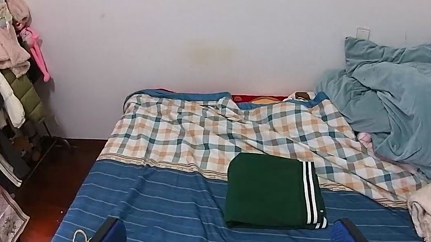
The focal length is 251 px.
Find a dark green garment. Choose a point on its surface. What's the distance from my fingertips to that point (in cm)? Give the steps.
Where the fingertips would meet: at (226, 210), depth ≈ 13.1 cm
Dark green garment: at (272, 191), depth ≈ 78.9 cm
Ahead = object depth - fingertip depth = 78.9 - 13.1 = 65.8 cm
Right of the fingertips ≈ 14.8 cm
Down from the fingertips ≈ 11.5 cm
Total distance = √(ahead² + right² + down²) = √(65.8² + 14.8² + 11.5²) = 68.4 cm
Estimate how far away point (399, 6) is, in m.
0.89
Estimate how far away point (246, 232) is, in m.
0.74
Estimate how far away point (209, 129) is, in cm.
111.0
